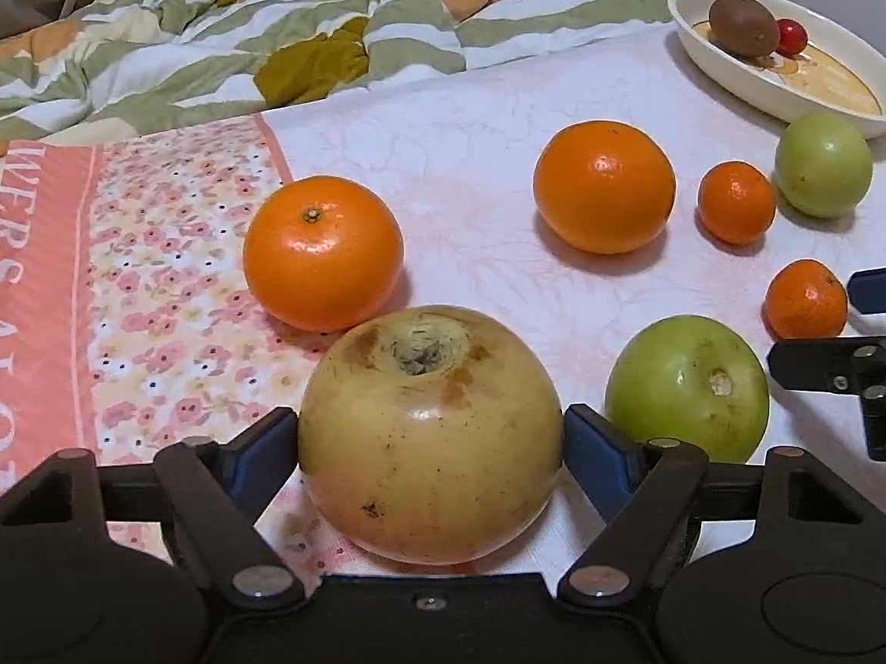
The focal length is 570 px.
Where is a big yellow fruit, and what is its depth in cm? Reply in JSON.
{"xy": [431, 436], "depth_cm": 11.8}
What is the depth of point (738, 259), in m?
0.229
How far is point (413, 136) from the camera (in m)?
0.288
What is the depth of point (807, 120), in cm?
23.0
